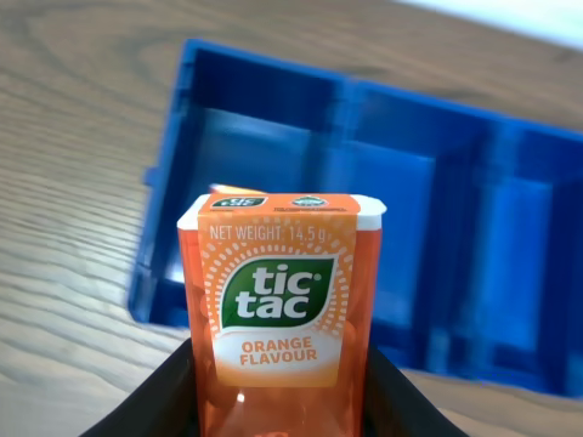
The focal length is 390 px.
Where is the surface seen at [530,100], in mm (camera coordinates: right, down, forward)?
(202, -100, 341)

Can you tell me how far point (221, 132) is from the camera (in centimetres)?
29.5

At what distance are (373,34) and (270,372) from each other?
316 millimetres

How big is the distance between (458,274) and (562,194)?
124 millimetres

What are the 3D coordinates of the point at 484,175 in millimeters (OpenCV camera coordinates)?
(117, -26, 246)

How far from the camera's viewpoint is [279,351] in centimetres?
7.4

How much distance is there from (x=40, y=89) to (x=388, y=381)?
1.029 feet

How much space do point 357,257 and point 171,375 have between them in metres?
0.043

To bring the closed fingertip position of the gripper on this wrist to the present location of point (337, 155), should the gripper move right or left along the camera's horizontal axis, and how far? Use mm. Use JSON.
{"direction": "right", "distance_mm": 30}

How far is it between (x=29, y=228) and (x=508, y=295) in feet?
1.182

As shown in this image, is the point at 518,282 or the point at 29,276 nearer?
the point at 29,276

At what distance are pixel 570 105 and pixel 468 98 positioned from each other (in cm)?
9.3

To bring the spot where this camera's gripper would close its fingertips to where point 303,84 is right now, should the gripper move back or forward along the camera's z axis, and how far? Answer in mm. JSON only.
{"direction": "forward", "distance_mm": 143}

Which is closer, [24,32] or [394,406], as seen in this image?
[394,406]

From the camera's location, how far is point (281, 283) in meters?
0.072

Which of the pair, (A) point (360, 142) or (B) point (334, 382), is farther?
(A) point (360, 142)

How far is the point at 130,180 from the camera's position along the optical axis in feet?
0.925

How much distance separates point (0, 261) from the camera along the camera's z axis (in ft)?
0.859

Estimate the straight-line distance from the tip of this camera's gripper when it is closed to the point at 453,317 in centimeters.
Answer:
18.6

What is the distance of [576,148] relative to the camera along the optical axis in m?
0.256

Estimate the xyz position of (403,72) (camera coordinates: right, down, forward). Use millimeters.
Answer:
(91, -120, 326)

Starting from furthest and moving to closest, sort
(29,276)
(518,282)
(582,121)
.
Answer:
(582,121), (518,282), (29,276)

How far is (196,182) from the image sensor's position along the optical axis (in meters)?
0.287

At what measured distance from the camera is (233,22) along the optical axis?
307 mm

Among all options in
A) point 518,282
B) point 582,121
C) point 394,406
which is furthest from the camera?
point 582,121

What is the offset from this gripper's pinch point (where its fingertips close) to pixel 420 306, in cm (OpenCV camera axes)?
(9.7, 2.7, 19.2)

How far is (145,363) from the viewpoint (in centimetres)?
27.0
